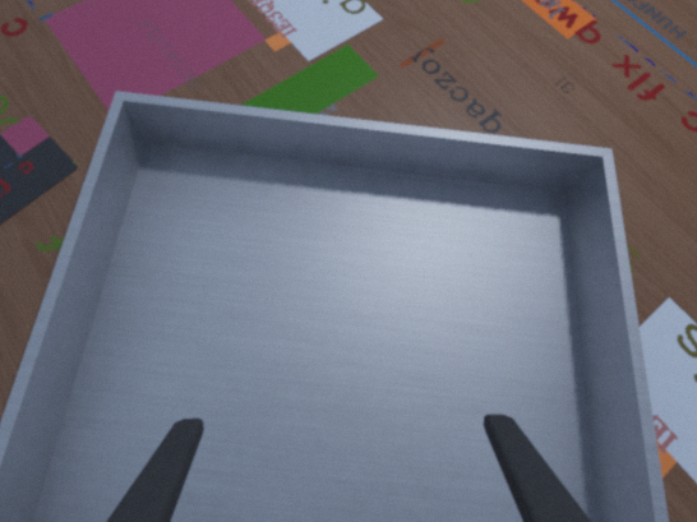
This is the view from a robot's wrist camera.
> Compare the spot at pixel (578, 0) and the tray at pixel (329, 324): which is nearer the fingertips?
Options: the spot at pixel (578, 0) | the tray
the tray
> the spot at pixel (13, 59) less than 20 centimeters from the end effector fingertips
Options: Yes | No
No
